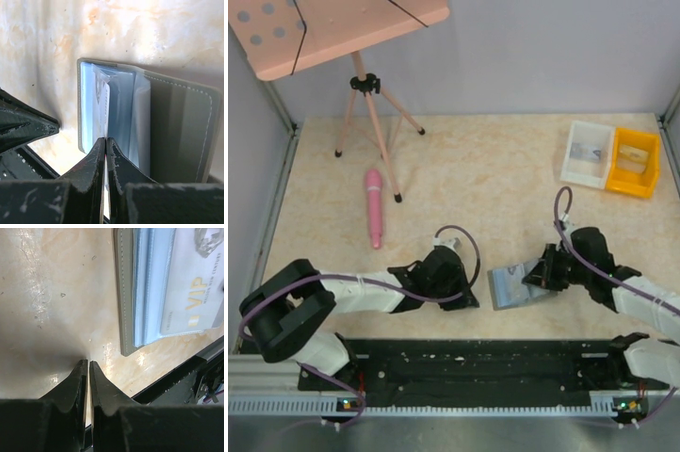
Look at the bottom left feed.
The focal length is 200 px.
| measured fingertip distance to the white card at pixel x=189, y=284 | 0.097 m |
